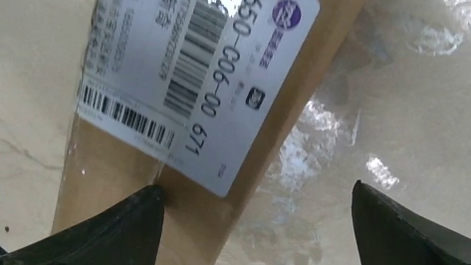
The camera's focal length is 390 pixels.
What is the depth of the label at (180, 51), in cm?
12.5
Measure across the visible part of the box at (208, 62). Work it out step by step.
Actual size ≈ 7.3 cm
Opposite edges: (97, 0), (298, 114)
Size in pixels = √((298 - 97)² + (114 - 0)²) = 231 px
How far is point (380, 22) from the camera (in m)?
0.17
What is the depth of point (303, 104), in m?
0.12
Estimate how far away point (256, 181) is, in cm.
13.8
